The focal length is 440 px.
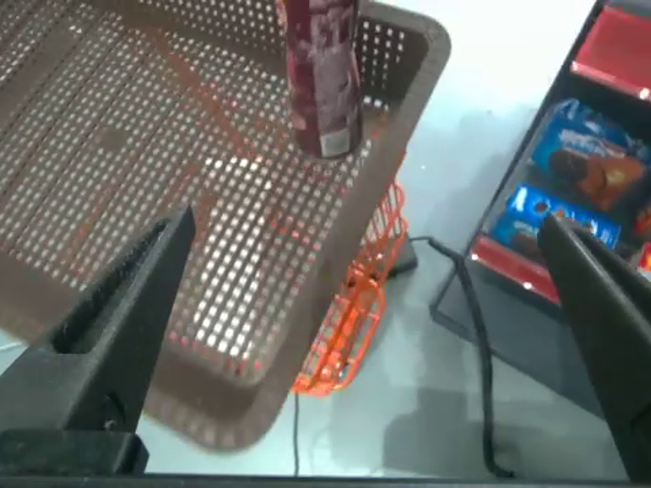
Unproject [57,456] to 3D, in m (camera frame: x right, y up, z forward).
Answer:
(-0.038, -0.030, 0.062)

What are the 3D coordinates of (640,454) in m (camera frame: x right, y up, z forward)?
(0.061, -0.041, 0.082)

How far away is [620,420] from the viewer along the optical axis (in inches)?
3.50

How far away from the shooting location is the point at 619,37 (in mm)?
285

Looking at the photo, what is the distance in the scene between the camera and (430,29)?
369 millimetres

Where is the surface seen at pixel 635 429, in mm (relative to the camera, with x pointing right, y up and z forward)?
(61, -36, 84)

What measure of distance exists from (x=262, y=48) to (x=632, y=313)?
443 millimetres

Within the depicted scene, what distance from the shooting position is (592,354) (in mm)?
100

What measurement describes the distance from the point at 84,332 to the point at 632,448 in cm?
11.0

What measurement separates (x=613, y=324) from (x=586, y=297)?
12 millimetres

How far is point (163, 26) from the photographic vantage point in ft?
1.594

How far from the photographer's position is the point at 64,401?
6.9 centimetres

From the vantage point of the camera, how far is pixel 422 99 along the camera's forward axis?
0.340 meters

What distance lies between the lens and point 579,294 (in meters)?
0.105

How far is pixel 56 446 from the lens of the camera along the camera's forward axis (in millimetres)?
63
